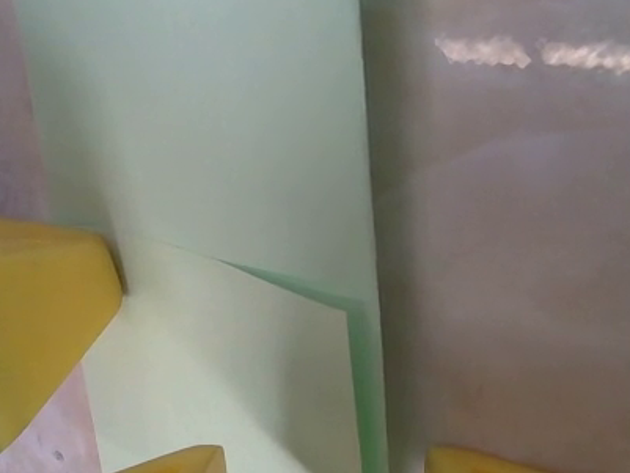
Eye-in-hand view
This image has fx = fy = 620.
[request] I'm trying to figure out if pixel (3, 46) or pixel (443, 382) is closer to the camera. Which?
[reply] pixel (443, 382)
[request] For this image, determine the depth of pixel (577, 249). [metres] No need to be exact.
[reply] 0.07m
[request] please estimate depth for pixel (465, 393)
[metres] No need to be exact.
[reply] 0.08m
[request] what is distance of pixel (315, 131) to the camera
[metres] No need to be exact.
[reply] 0.09m
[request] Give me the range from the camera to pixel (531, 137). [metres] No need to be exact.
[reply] 0.07m
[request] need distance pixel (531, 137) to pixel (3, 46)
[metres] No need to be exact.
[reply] 0.12m
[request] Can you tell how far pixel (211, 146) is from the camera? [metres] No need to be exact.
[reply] 0.10m
